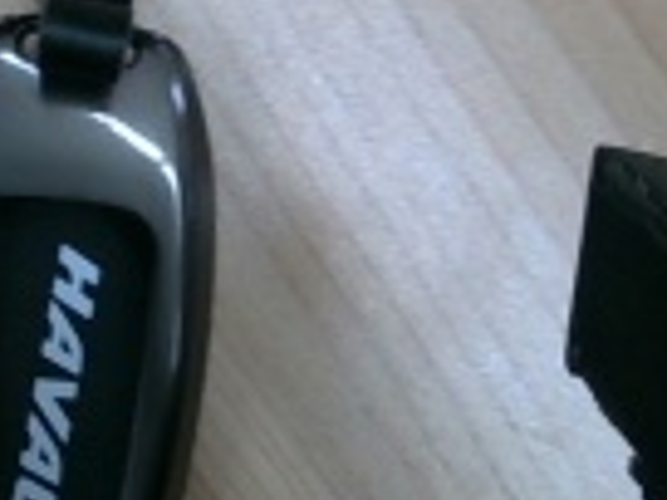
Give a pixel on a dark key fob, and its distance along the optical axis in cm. (66,379), 13 centimeters
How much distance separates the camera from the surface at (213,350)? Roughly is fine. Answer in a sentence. Measured from the camera, the surface at (213,350) is 15 centimeters away.
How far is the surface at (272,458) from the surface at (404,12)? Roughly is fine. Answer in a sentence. The direct distance between the surface at (272,458) and the surface at (404,12) works out to 7 centimeters.
